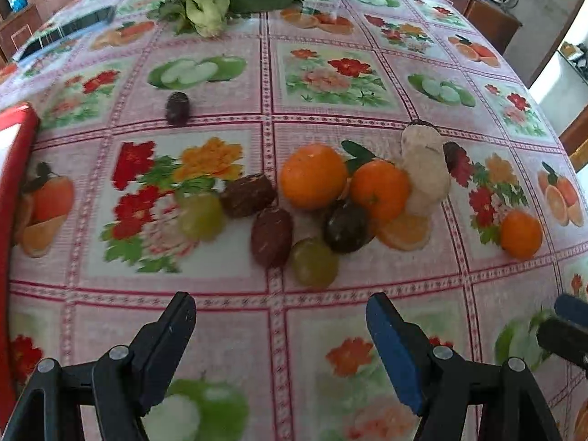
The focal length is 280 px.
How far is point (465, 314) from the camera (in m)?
0.14
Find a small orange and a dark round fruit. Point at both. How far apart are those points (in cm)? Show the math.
Small orange: at (378, 185), depth ≈ 13.9 cm
Dark round fruit: at (346, 232), depth ≈ 13.3 cm
Offset in the image plane ≈ 3.1 cm
Depth offset = 13.9 - 13.3 = 0.6 cm
Distance = √(offset in the image plane² + depth offset²) = √(3.1² + 0.6²) = 3.2 cm
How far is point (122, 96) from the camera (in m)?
0.19
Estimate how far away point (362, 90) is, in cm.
21.0
